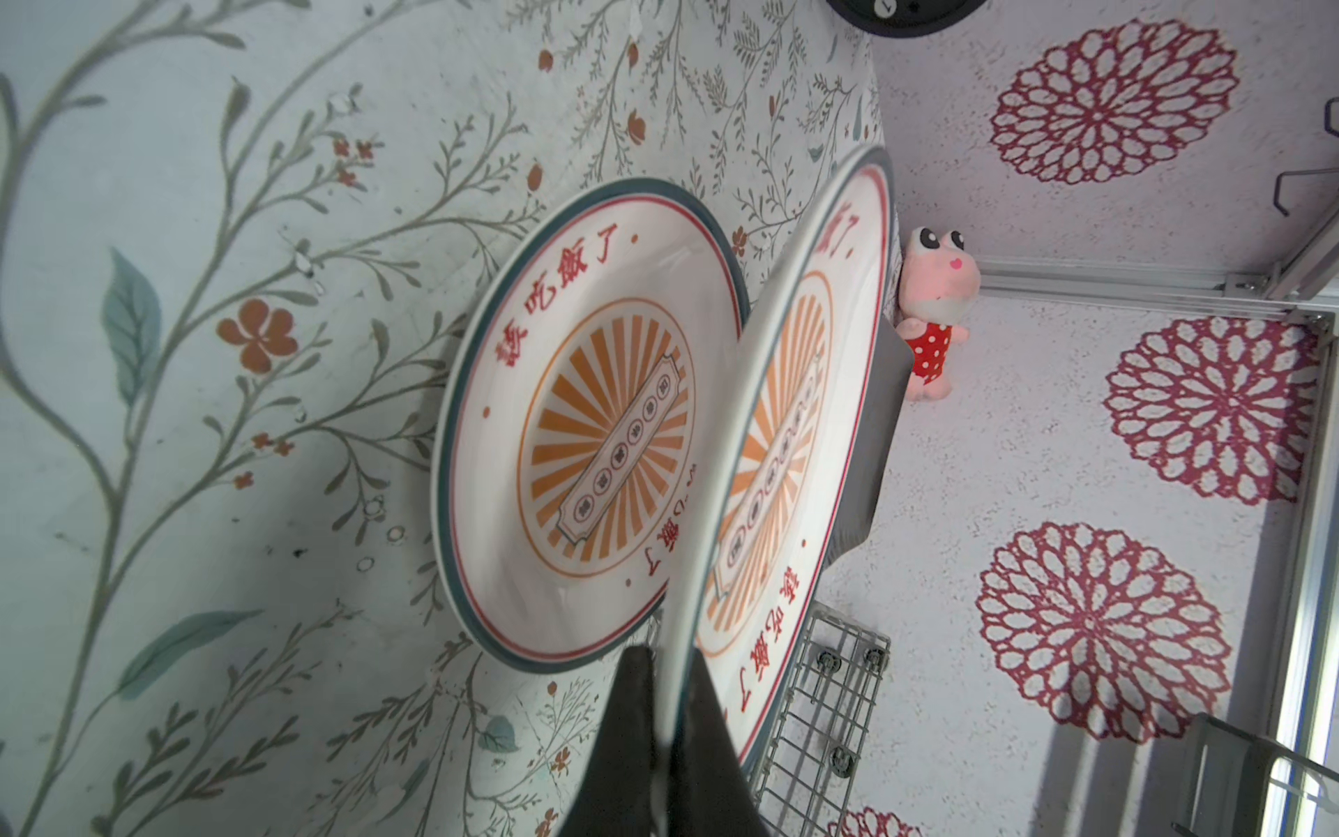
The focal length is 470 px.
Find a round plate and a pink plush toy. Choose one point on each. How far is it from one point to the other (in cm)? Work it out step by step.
Round plate: at (602, 335), depth ≈ 17.6 cm
Pink plush toy: at (941, 277), depth ≈ 57.7 cm
Gap across the image ≈ 38.5 cm
Depth gap = 57.7 - 17.6 = 40.1 cm
Total distance = √(gap across the image² + depth gap²) = √(38.5² + 40.1²) = 55.6 cm
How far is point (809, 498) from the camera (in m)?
0.204
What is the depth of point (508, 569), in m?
0.158
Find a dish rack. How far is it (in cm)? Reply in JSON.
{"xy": [802, 777], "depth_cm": 58.9}
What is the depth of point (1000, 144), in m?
0.505
